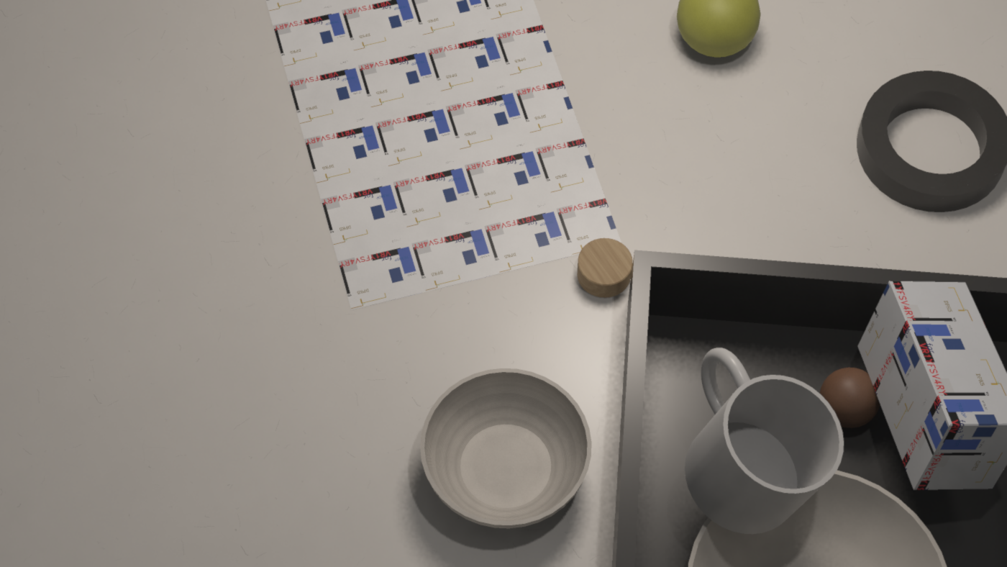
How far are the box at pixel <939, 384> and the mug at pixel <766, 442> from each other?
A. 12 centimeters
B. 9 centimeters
A
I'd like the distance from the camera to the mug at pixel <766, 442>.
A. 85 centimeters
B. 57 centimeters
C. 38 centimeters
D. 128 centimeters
D
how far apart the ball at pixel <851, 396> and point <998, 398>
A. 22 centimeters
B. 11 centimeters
B
